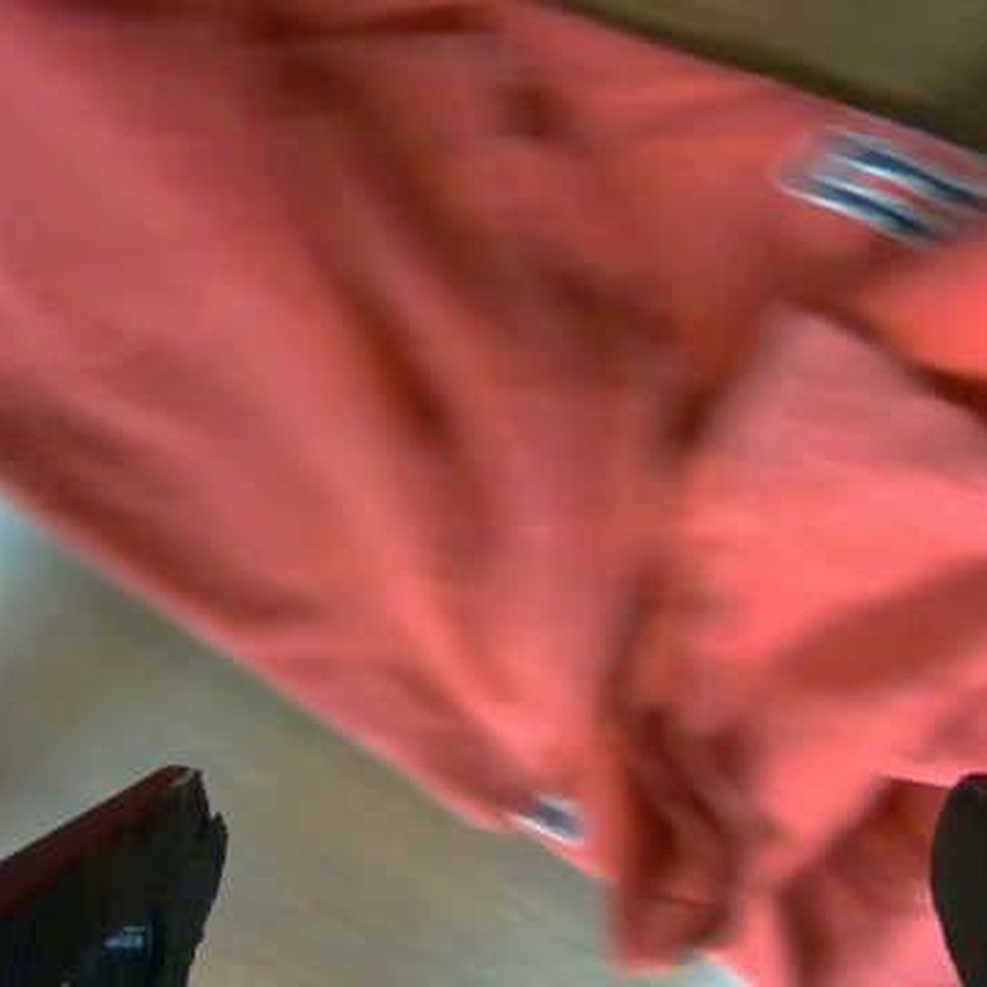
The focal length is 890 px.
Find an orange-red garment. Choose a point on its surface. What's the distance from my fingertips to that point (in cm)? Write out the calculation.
Where the fingertips would meet: pixel (574, 817), depth ≈ 9.5 cm
Orange-red garment: pixel (733, 519), depth ≈ 22.0 cm
Forward = object depth - fingertip depth = 22.0 - 9.5 = 12.5 cm
Right of the fingertips ≈ 3.9 cm
Down from the fingertips ≈ -2.8 cm
Straight-line distance = √(forward² + right² + down²) = √(12.5² + 3.9² + (-2.8)²) = 13.4 cm
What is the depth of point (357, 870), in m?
0.30
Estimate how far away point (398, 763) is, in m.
0.28
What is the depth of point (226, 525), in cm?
26.2
